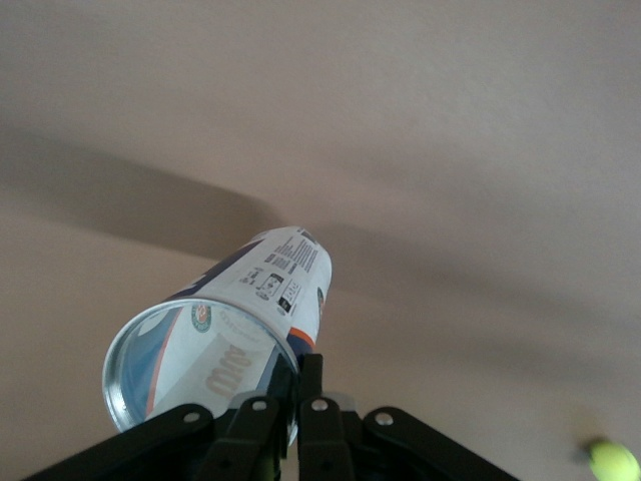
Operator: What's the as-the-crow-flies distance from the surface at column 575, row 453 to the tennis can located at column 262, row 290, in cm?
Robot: ~74.2 cm
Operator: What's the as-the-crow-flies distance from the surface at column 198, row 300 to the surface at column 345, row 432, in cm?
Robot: ~8.0 cm
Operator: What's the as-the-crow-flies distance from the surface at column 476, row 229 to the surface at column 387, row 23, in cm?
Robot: ~23.3 cm
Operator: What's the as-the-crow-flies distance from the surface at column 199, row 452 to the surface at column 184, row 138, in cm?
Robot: ~30.0 cm
